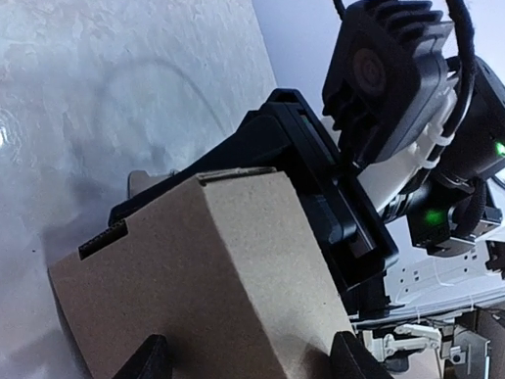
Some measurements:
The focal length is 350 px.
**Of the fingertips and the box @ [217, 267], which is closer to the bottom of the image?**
the fingertips

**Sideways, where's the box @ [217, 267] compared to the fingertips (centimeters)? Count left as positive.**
0.8

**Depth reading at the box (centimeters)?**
8.5

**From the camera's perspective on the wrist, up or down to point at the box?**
up

